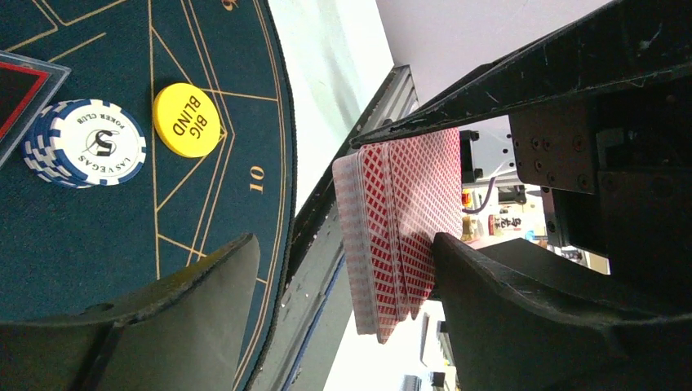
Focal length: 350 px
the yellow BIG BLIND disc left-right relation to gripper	left
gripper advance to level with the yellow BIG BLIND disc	4.4 inches
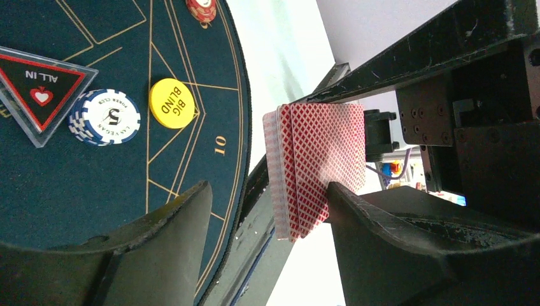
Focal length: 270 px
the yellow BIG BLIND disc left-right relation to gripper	left
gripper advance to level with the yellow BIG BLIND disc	5.2 inches
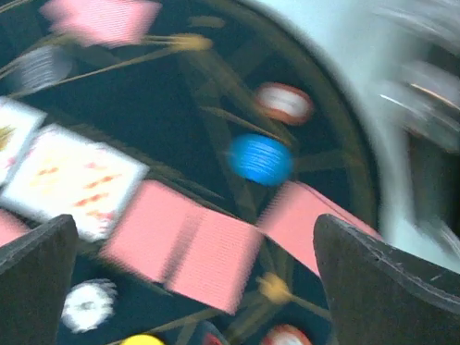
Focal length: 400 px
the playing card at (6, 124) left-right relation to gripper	left
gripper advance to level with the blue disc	7.9 inches
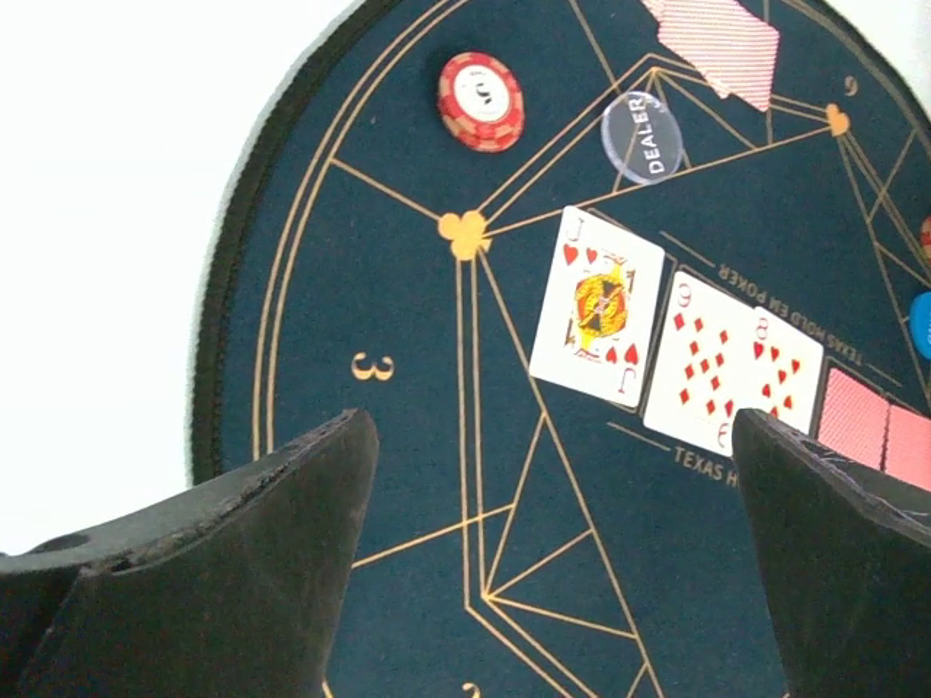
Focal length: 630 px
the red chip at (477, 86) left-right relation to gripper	left
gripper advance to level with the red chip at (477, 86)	7.5 inches
